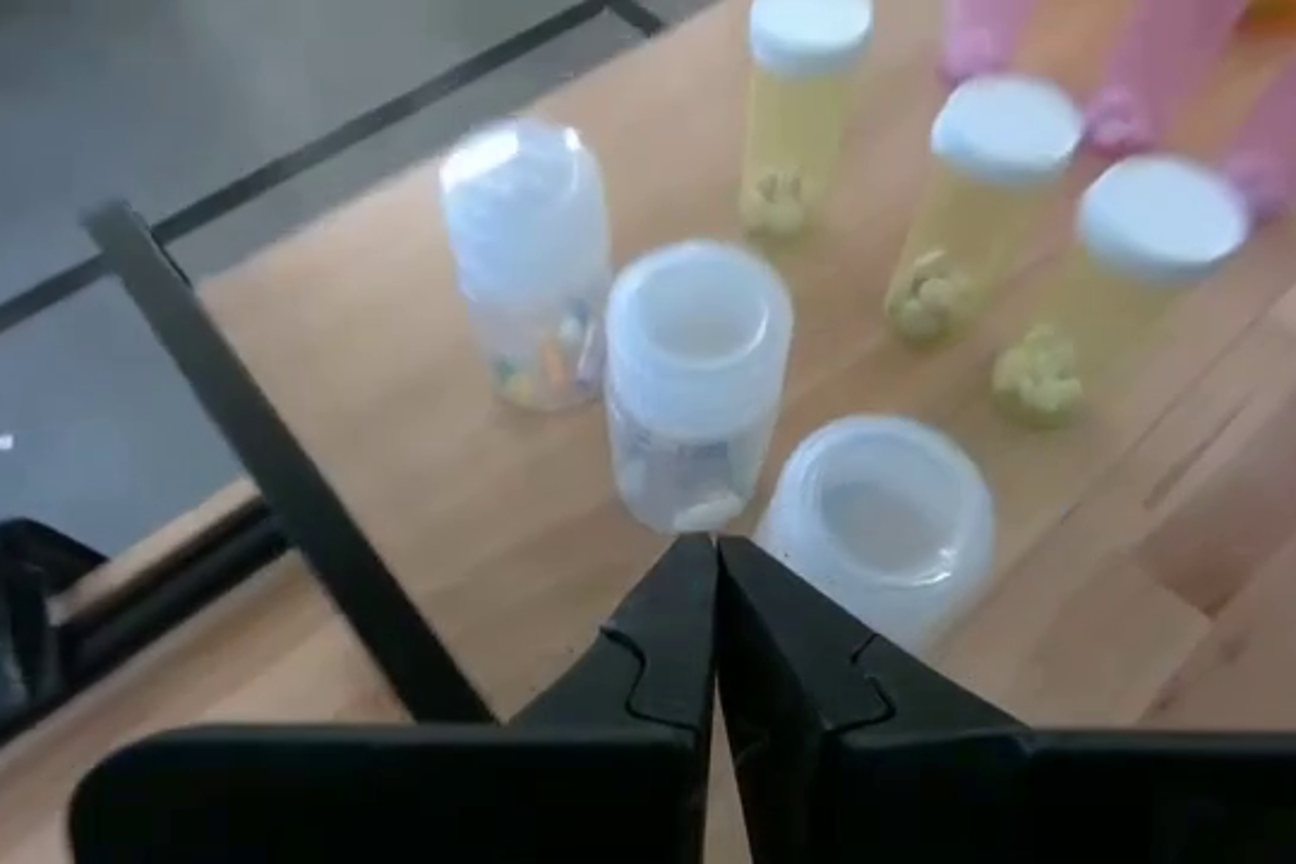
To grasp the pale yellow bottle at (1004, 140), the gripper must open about 2.4 centimetres.
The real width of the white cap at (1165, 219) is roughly 2.7 centimetres.
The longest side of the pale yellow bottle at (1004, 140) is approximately 6.5 centimetres.
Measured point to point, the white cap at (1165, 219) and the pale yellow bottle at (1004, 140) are 3.3 centimetres apart.
